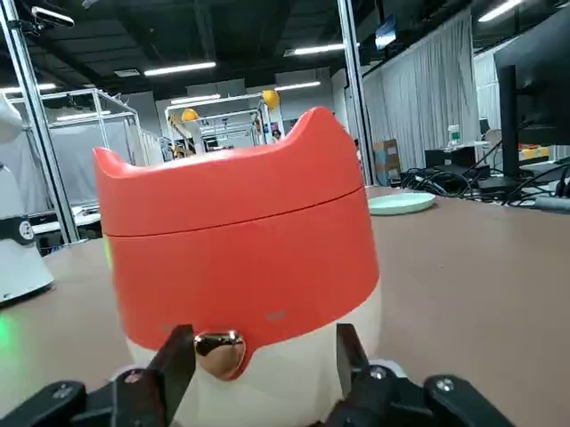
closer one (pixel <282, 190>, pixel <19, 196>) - Pixel <282, 190>.
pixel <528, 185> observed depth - 856 millimeters.
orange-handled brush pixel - No orange-handled brush in this image.
